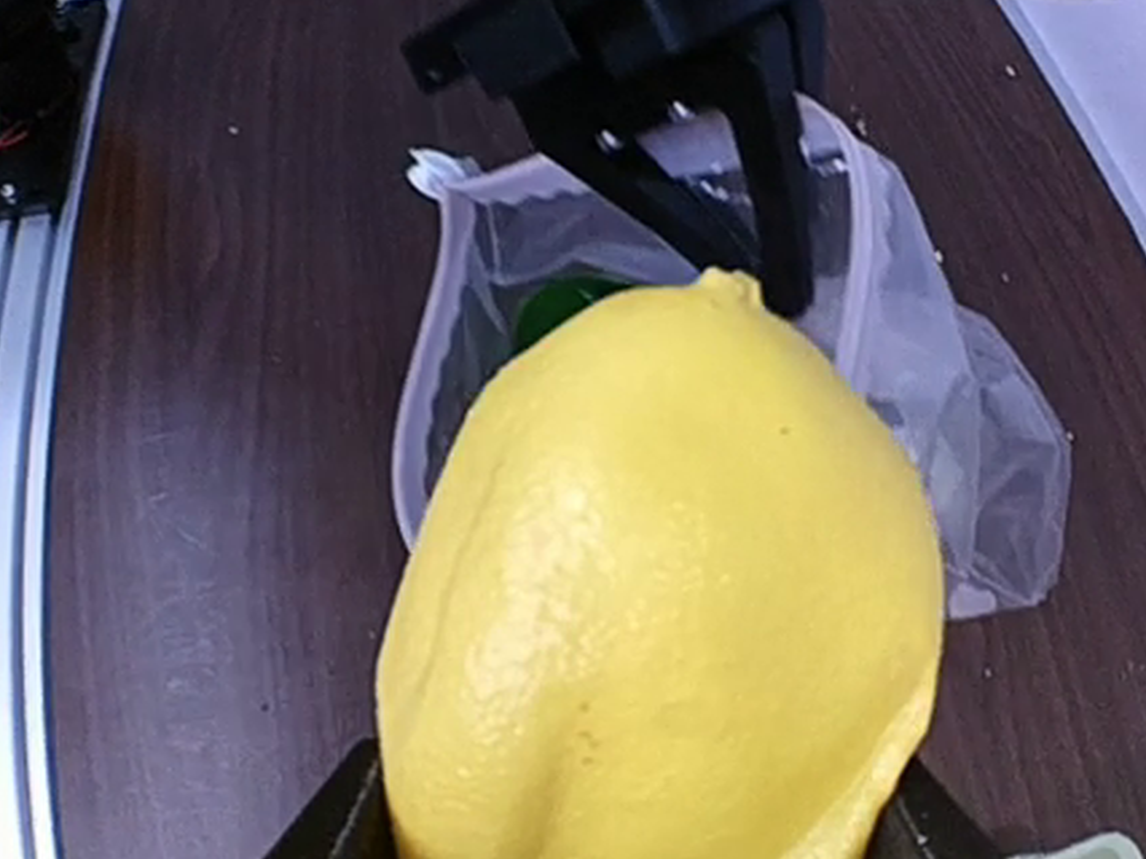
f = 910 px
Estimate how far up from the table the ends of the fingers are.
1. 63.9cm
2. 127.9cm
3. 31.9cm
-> 3. 31.9cm
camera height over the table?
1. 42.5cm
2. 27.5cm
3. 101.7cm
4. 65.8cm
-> 1. 42.5cm
